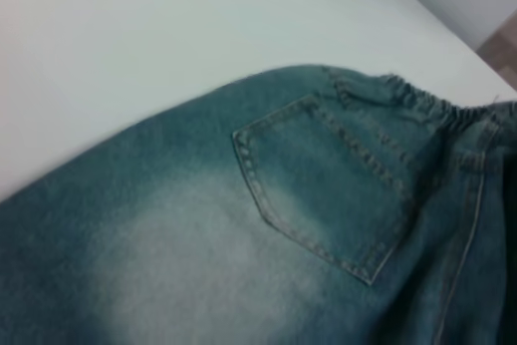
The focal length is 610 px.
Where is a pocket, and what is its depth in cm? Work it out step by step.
Position in the image: (328, 182)
Edge pixels: (248, 126), (406, 229)
Span in the image = √((406 − 248)² + (229 − 126)²) = 189 px
Real span ≈ 12.4 cm
Distance = focal length × real span / span in the image = 610 × 12.4 / 189 = 40.0 cm
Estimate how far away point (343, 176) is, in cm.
40.1
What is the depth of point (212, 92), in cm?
39.2
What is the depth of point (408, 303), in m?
0.347
